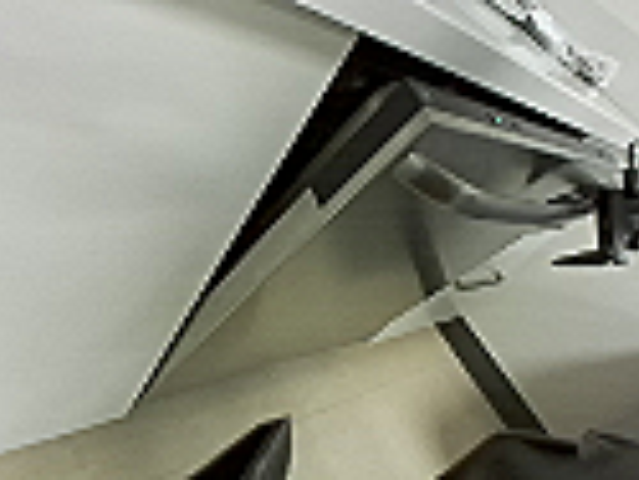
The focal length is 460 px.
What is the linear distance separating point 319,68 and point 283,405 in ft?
3.006

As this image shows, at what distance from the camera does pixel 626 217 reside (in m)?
0.641

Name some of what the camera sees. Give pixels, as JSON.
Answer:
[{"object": "bar handle", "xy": [488, 201]}]

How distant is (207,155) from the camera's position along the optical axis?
0.400 m

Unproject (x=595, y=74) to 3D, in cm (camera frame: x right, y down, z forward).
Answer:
(69.7, -42.0, 112.4)

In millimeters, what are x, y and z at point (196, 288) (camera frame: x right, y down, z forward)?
(-149, 59, 579)

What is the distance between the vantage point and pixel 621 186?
2.347 ft

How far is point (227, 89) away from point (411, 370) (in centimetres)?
124.7

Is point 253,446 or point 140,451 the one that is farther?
point 140,451

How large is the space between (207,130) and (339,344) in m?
0.770

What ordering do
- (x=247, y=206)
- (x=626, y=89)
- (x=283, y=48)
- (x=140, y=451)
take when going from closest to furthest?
1. (x=283, y=48)
2. (x=247, y=206)
3. (x=140, y=451)
4. (x=626, y=89)

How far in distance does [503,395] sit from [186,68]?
4.816ft

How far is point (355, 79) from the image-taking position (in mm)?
397

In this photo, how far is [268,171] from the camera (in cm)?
44.3

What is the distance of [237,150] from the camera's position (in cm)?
40.9

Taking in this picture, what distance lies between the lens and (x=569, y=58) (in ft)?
3.484

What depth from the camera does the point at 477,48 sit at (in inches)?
15.49

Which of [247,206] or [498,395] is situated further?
[498,395]
